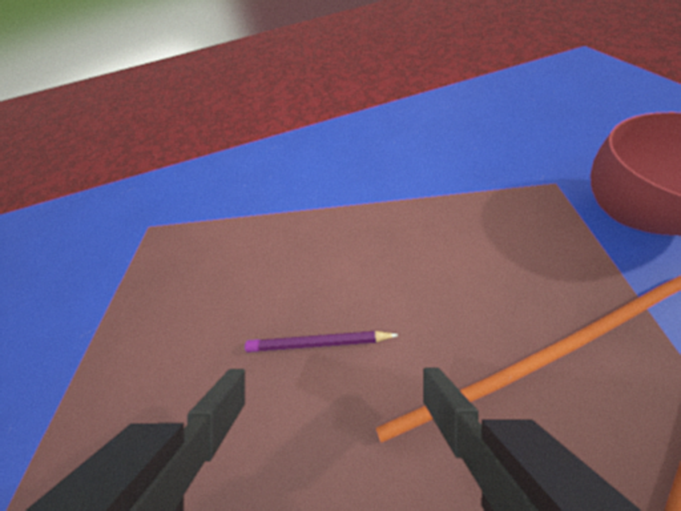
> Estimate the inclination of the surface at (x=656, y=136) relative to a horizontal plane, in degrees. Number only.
77
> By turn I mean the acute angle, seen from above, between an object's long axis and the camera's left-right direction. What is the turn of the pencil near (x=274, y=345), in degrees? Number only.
2
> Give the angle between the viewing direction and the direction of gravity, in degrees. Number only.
34
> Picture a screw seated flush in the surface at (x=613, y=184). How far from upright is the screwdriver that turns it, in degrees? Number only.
82
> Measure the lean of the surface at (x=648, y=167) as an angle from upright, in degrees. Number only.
39
